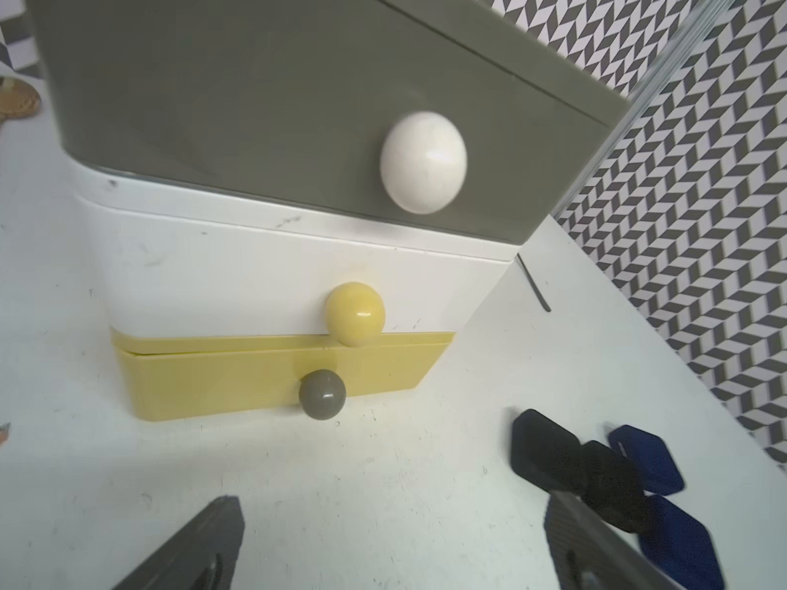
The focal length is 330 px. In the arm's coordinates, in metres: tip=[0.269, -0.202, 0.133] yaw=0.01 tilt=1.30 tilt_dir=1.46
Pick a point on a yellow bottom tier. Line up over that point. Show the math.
Yellow bottom tier: at (187, 375)
Where the gripper would land: (289, 585)
Offset right in the picture ≈ -0.077 m
Offset up in the picture ≈ 0.070 m
Picture right, in the arm's axes = (cos(yaw), sin(yaw)) = (cos(0.01), sin(0.01)) = (1.000, 0.010)
Picture up, in the arm's axes = (-sin(yaw), cos(yaw)) = (-0.010, 1.000)
Move = offset right · picture right + offset up · picture up = -0.077 · (1.000, 0.010) + 0.070 · (-0.010, 1.000) = (-0.078, 0.069) m
New position = tip + move = (0.269, -0.202) + (-0.078, 0.069) = (0.191, -0.133) m
Distance to move = √((-0.078)² + 0.069²) = 0.104 m
Lined up before moving (within 0.02 m)? 0.104 ≥ 0.02, so no
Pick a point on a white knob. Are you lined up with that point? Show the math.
White knob: at (423, 164)
Where the gripper would land: (289, 585)
Offset right in the picture ≈ -0.008 m (measured parallel to the ground, though from here the point appears right of the landing spot)
Offset up in the picture ≈ 0.079 m
Picture right, in the arm's axes = (cos(yaw), sin(yaw)) = (cos(0.01), sin(0.01)) = (1.000, 0.010)
Picture up, in the arm's axes = (-sin(yaw), cos(yaw)) = (-0.010, 1.000)
Move = offset right · picture right + offset up · picture up = -0.008 · (1.000, 0.010) + 0.079 · (-0.010, 1.000) = (-0.009, 0.079) m
New position = tip + move = (0.269, -0.202) + (-0.009, 0.079) = (0.260, -0.123) m
Distance to move = √((-0.009)² + 0.079²) = 0.080 m
Lined up (within 0.02 m)? 0.080 ≥ 0.02, so no
